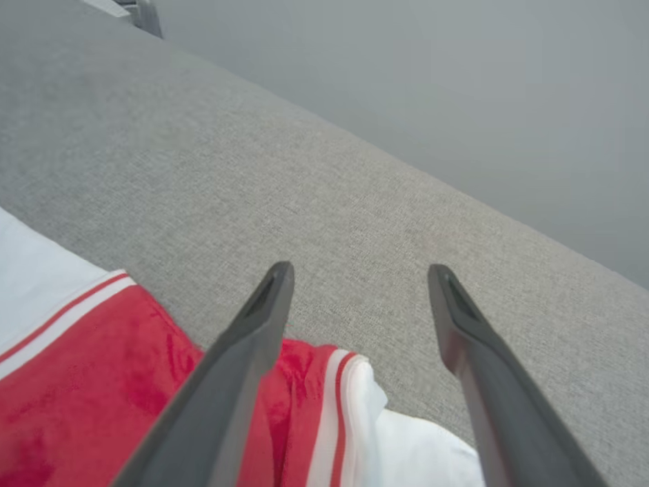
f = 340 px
<question>Pick the farther one: the spot at (x=127, y=78) or the spot at (x=495, y=261).</question>
<answer>the spot at (x=127, y=78)</answer>
<question>I need to know which of the spot at (x=79, y=15) and the spot at (x=603, y=442) is farther from the camera.</question>
<answer>the spot at (x=79, y=15)</answer>
<question>Please compute the straight-line distance between the spot at (x=57, y=157) and the spot at (x=495, y=261). [cm]</question>
<answer>about 30.2 cm</answer>
